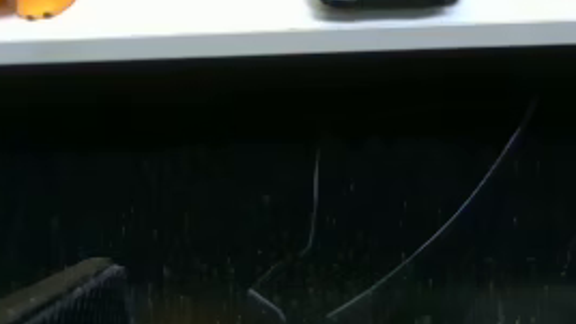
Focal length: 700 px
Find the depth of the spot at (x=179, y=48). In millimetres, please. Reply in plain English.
Depth: 315 mm.

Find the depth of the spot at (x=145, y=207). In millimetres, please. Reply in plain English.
Depth: 375 mm.

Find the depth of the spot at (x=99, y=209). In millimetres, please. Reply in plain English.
Depth: 380 mm.

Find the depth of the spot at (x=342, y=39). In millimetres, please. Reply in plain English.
Depth: 293 mm.

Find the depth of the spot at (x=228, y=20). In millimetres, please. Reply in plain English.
Depth: 311 mm.

